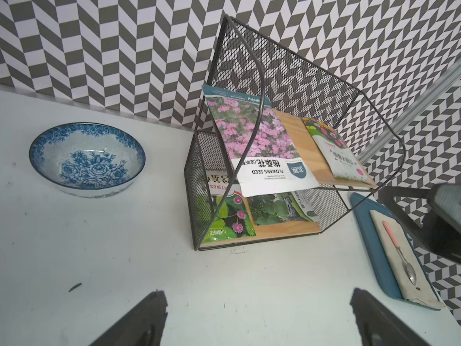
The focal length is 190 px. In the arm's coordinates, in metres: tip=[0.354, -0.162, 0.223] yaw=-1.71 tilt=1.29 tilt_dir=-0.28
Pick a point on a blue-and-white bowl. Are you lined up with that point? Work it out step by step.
Blue-and-white bowl: pixel (86, 156)
Spot straight below the gripper: below the picture
Gap right in the picture ≈ -0.180 m
Gap up in the picture ≈ 0.202 m
Picture right, in the arm's axes = (cos(yaw), sin(yaw)) = (cos(-1.71), sin(-1.71)) = (-0.139, -0.990)
Picture up, in the arm's axes = (-sin(yaw), cos(yaw)) = (0.990, -0.139)
Move = gap right * picture right + gap up * picture up = -0.180 * (-0.139, -0.990) + 0.202 * (0.990, -0.139) = (0.225, 0.150) m
New position = tip + move = (0.354, -0.162) + (0.225, 0.150) = (0.579, -0.012) m
Distance to move = sqrt(0.225^2 + 0.150^2) = 0.270 m
Lined up (within 0.02 m)? 0.270 >= 0.02, so no
